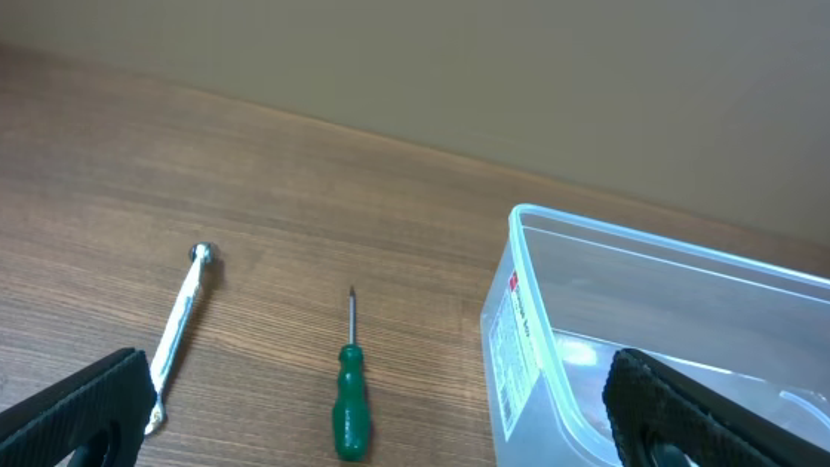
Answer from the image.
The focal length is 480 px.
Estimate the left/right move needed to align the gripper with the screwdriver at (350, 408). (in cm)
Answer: Left: 1.8 centimetres
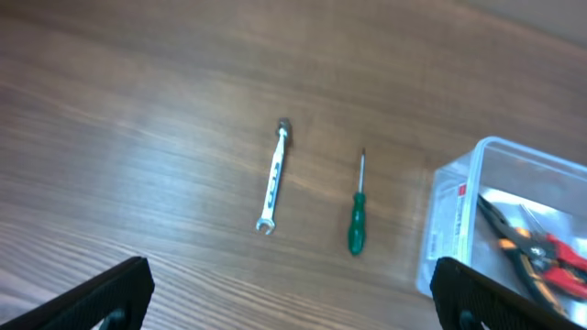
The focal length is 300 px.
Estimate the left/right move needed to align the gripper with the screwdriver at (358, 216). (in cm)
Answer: Right: 7.6 centimetres
